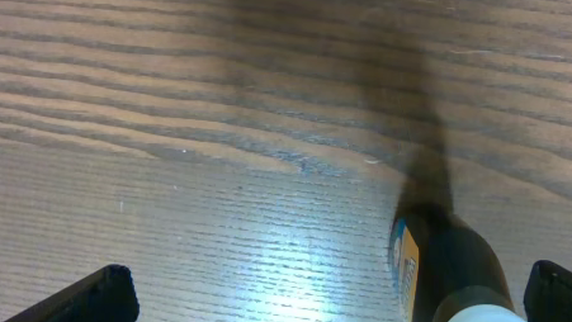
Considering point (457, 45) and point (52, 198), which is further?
point (52, 198)

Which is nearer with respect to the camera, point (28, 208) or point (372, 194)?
point (372, 194)

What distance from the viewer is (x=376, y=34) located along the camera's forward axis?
202 millimetres

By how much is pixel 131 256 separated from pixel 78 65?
10.5 cm

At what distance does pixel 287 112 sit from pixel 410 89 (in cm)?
6.4

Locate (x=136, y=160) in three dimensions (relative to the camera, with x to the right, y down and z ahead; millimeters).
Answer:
(-78, -1, 223)

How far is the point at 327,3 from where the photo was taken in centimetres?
20.3

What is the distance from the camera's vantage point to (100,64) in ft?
0.72

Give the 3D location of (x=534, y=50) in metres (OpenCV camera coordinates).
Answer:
(0.126, -0.056, 0.195)

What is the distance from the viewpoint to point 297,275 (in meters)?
0.22

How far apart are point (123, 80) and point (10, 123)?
6.6 cm

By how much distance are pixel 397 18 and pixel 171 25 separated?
115 mm

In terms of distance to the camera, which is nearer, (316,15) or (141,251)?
(316,15)

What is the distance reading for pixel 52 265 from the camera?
23.5cm

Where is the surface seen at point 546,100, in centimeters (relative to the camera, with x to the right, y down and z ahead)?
(13.3, -3.1, 19.7)

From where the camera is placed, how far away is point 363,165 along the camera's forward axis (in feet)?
0.69

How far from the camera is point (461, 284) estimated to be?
131 millimetres

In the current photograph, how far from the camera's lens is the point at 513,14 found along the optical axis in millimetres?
194

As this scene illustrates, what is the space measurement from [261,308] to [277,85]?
4.68 inches

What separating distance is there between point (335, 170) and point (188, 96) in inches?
3.35

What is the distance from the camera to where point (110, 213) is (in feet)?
0.75
